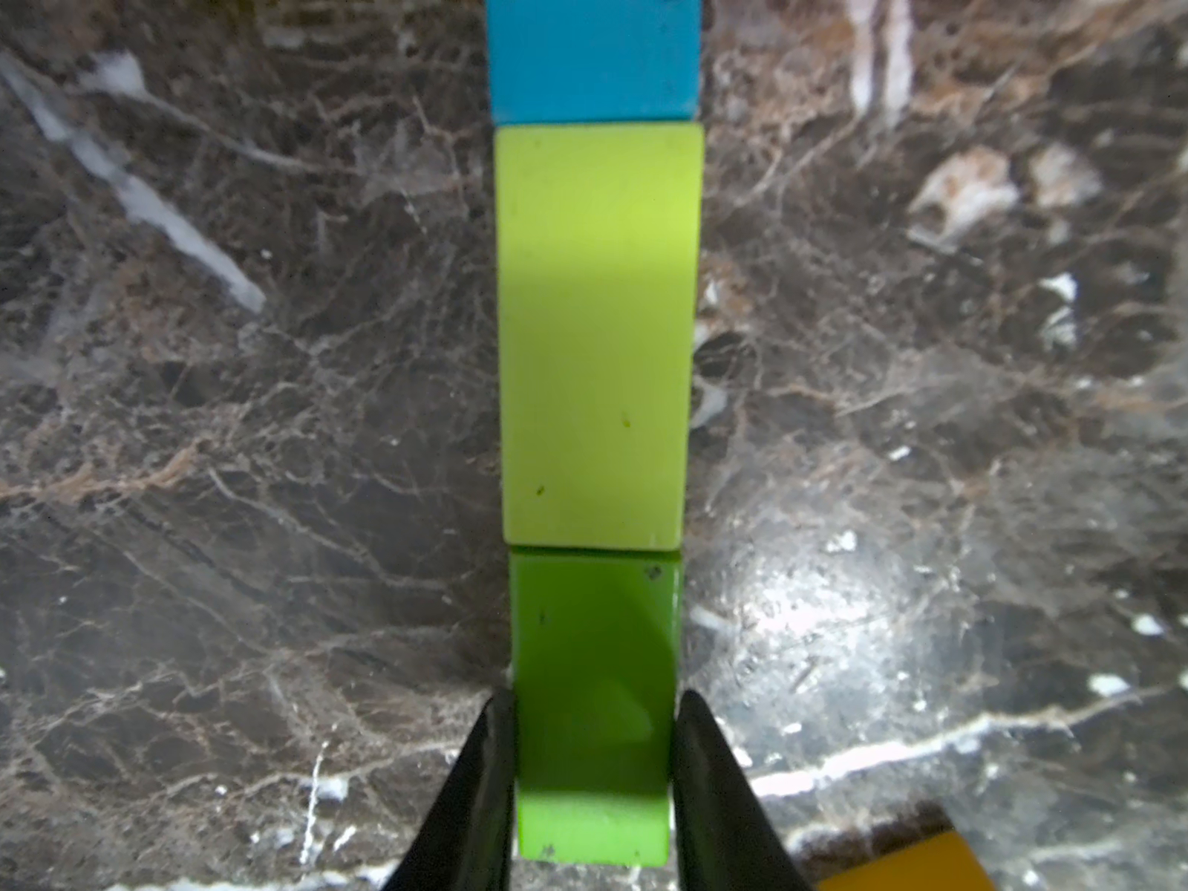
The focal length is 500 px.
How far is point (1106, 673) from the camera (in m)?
0.097
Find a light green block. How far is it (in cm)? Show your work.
Pixel: (598, 190)
Endpoints: (499, 336), (692, 336)
Apparent size = 692 − 499 = 193 px
Real size ≈ 2.9 cm
Distance = focal length × real size / apparent size = 500 × 2.9 / 193 = 7.5 cm
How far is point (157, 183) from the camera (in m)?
0.090
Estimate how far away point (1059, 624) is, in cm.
9.6
